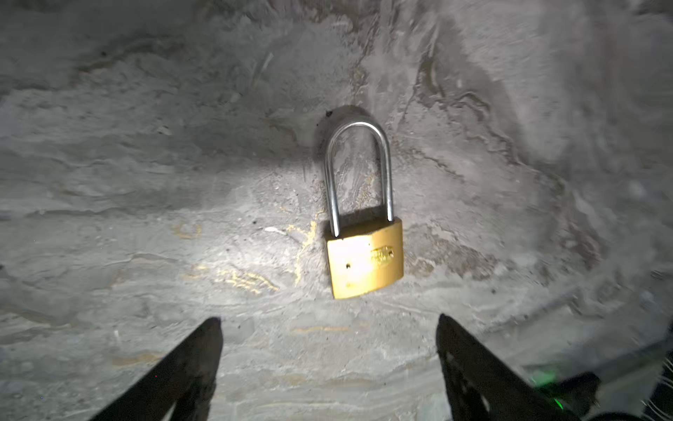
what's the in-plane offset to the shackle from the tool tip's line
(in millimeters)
Correction is 17 mm right and 59 mm up.
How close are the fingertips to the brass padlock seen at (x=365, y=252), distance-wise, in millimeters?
73 mm.
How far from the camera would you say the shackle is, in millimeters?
151 mm or so.
